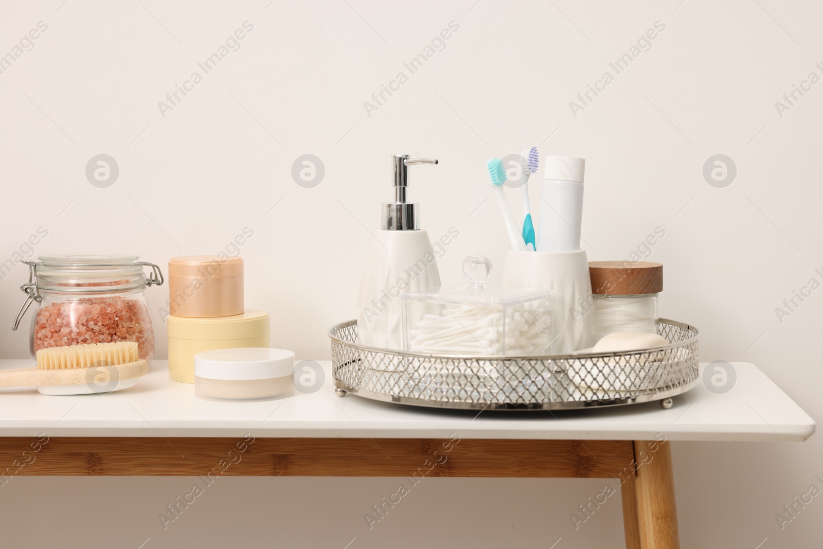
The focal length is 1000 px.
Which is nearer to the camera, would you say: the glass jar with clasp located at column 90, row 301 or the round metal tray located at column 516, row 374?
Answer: The round metal tray.
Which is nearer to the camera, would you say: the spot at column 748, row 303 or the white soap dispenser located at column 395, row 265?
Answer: The white soap dispenser located at column 395, row 265.
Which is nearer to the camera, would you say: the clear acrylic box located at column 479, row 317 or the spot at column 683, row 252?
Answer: The clear acrylic box located at column 479, row 317.
